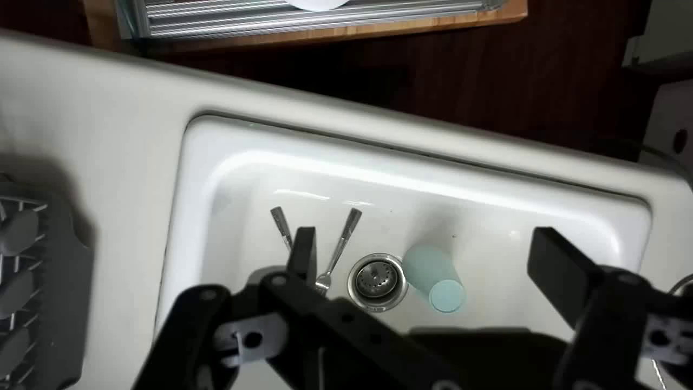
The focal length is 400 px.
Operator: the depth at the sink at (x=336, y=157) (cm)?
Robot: about 49.9 cm
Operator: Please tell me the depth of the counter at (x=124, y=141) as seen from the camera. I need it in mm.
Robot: about 481 mm
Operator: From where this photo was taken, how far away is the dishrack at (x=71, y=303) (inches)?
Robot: about 18.7 in
